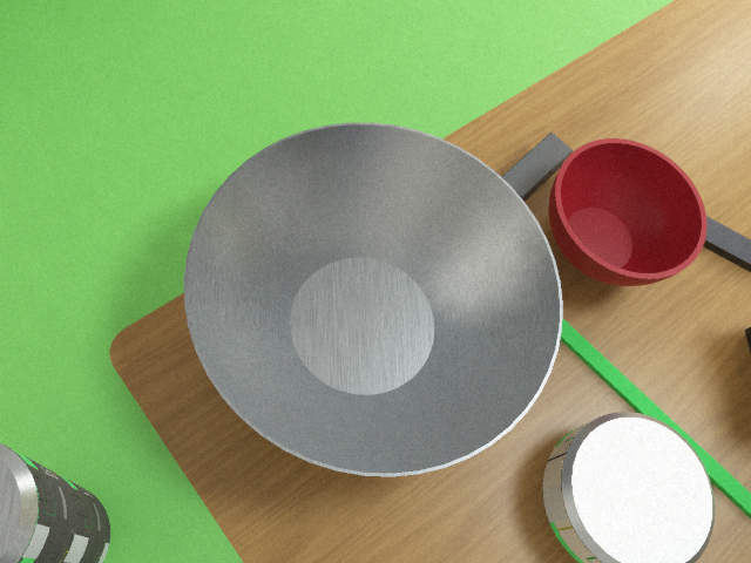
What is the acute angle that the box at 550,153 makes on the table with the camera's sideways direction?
46°
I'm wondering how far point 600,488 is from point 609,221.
18.2 cm
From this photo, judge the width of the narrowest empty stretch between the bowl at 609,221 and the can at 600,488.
7.4 cm
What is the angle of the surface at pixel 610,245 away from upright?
90°
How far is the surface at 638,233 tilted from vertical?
42°
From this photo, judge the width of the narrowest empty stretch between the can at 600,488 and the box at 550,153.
14.1 cm
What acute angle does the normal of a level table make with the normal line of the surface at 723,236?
0°
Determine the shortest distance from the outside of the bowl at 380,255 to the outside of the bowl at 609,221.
2.9 cm
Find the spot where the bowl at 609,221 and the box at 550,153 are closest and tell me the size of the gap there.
1.2 cm
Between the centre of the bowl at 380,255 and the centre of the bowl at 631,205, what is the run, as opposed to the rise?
16.7 cm
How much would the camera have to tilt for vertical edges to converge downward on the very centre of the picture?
25°
